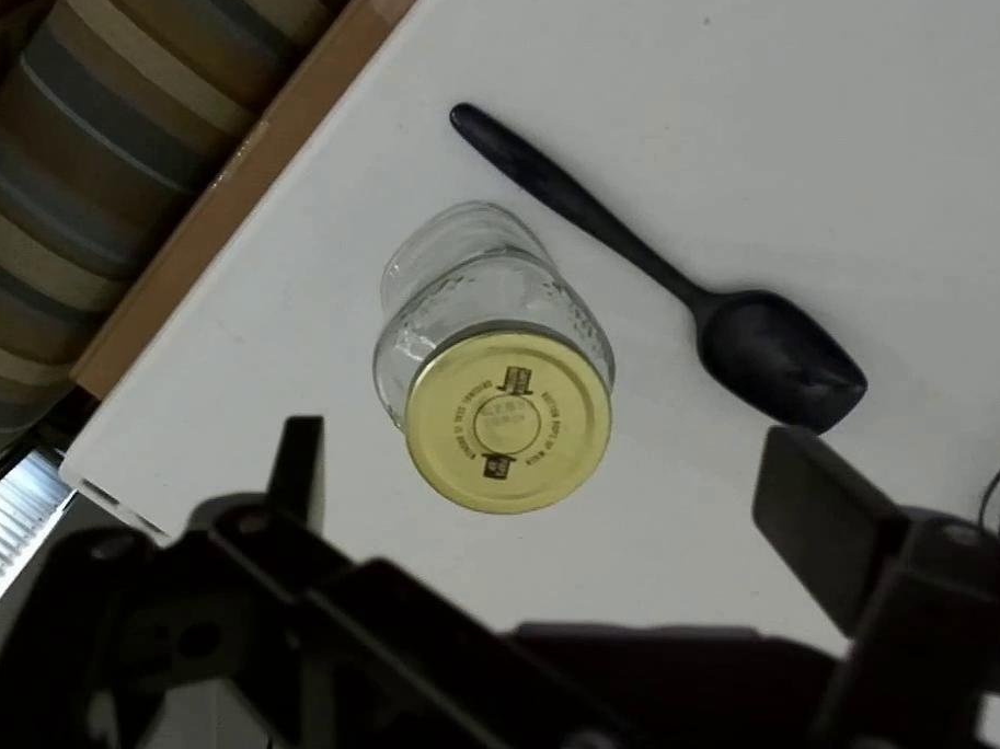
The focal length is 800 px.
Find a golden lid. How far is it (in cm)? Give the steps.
Position in the image: (509, 396)
Opposite edges: (404, 422), (610, 422)
Span in the image = 610 - 404 = 206 px
Actual span ≈ 6.4 cm
Distance = focal length · actual span / span in the image = 800 · 6.4 / 206 = 24.9 cm
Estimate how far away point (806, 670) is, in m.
0.09
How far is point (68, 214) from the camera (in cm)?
45.9
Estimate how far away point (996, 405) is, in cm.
43.4
